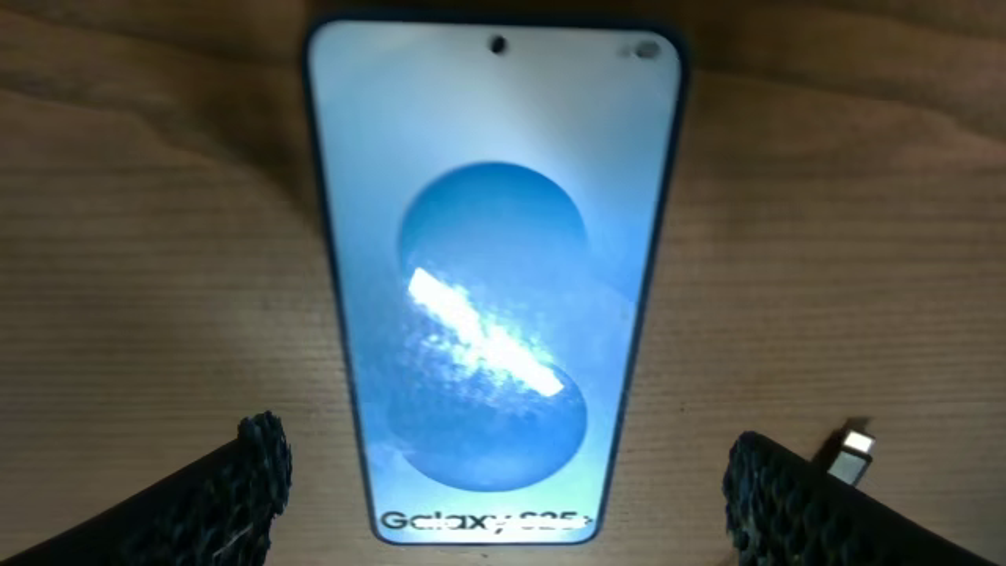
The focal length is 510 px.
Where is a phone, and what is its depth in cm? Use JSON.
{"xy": [494, 120], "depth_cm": 10.1}
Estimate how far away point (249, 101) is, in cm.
10.5
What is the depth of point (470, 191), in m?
0.108
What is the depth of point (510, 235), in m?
0.113
